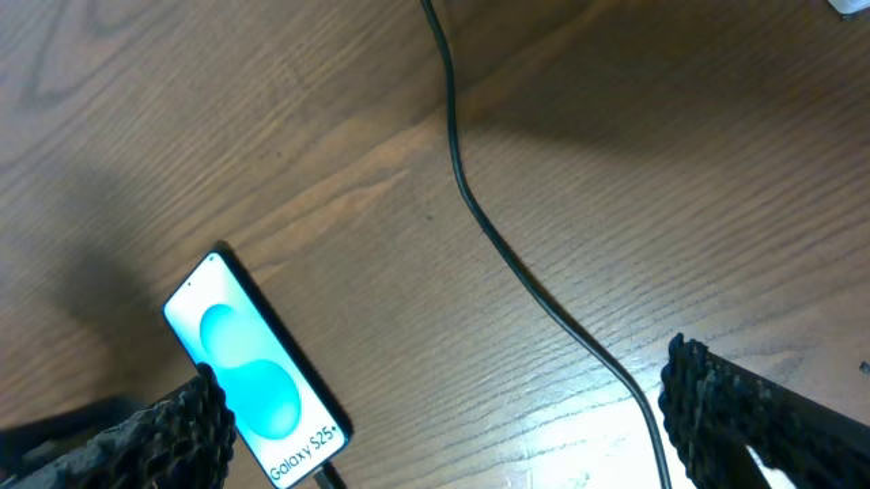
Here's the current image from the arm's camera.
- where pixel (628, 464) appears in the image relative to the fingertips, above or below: below
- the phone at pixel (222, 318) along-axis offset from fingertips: 18 centimetres
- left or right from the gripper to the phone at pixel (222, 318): left
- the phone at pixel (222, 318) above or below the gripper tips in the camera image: above
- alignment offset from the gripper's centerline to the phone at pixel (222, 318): 14 centimetres to the left, 10 centimetres down
